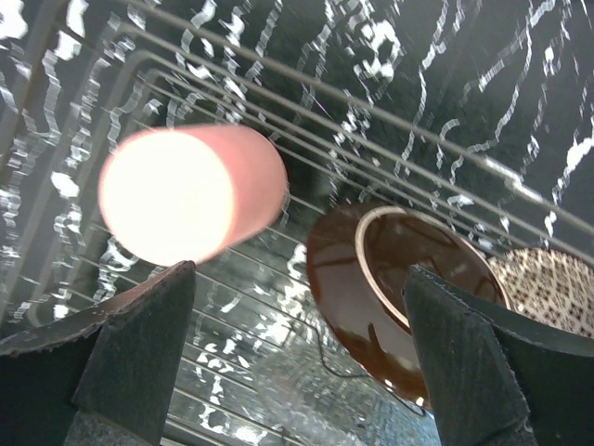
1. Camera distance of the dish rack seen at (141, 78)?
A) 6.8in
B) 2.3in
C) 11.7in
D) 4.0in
C
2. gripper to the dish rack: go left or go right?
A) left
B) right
A
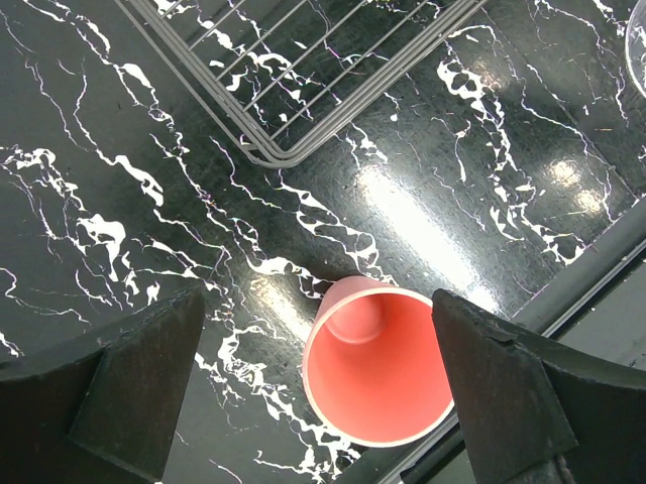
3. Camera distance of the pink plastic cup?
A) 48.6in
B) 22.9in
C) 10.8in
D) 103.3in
C
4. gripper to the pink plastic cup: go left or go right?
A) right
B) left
A
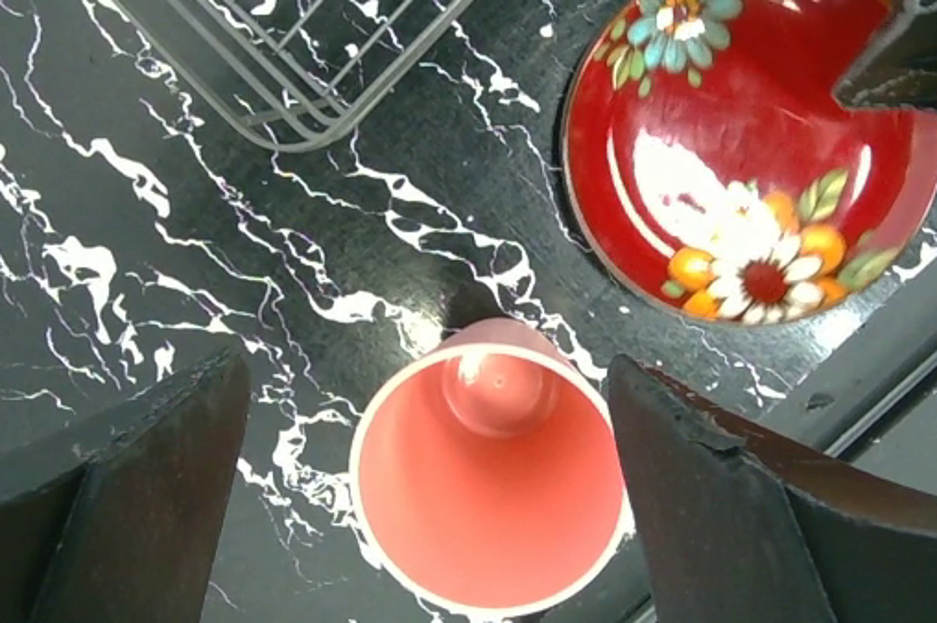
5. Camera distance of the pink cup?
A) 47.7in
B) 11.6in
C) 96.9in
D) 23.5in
B
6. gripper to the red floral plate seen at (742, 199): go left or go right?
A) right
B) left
A
